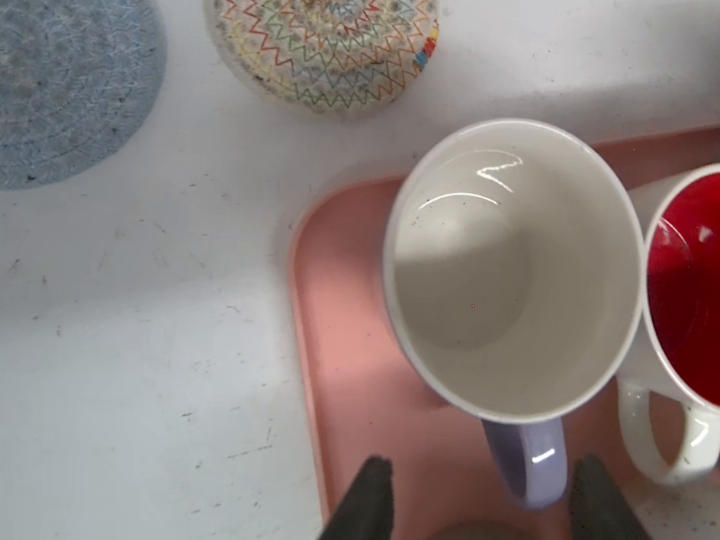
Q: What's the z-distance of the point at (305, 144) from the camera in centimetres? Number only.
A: 24.1
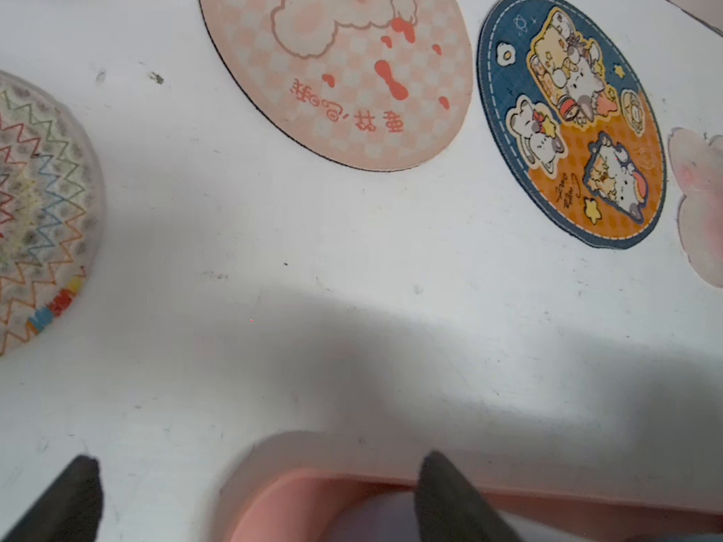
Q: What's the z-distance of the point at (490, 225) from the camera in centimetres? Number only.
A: 28.3
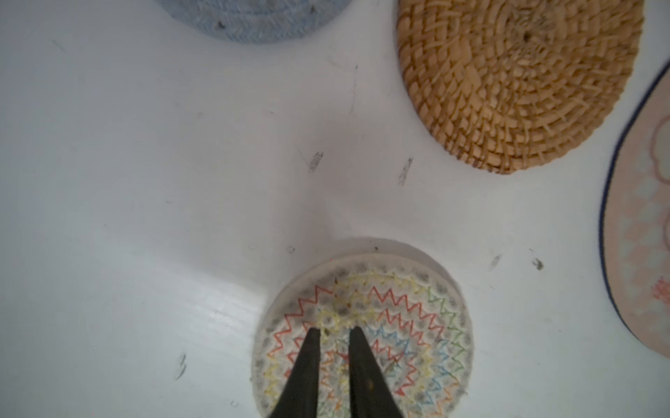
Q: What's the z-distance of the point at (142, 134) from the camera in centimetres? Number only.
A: 9.2
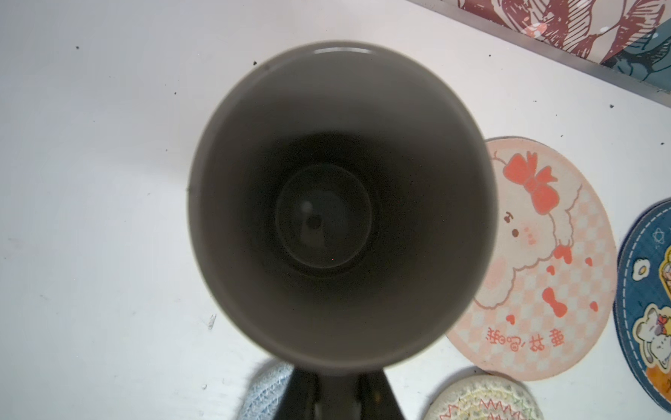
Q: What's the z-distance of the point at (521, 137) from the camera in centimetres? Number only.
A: 21.8
